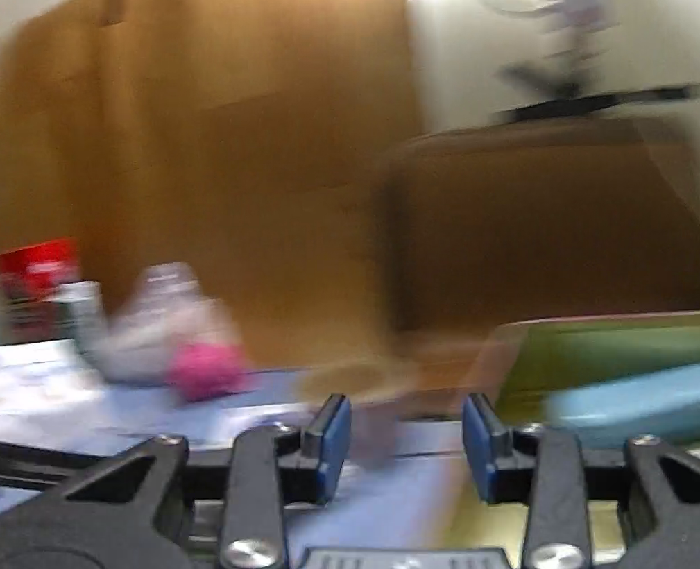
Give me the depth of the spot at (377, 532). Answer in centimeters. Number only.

27.7

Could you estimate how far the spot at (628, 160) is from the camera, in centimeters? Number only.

48.6

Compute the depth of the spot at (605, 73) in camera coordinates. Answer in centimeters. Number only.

49.8

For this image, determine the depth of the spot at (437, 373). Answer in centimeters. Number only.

49.3

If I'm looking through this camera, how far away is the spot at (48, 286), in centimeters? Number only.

61.5

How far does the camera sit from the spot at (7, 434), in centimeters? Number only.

38.4

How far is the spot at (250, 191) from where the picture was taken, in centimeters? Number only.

62.6

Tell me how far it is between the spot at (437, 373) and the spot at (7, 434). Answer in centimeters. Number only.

42.7

